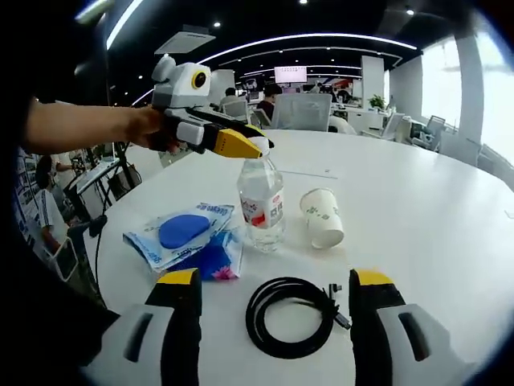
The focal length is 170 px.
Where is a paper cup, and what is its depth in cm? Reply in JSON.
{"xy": [323, 218], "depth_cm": 24.7}
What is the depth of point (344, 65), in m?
4.023
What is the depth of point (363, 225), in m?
0.300
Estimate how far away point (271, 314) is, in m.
0.184
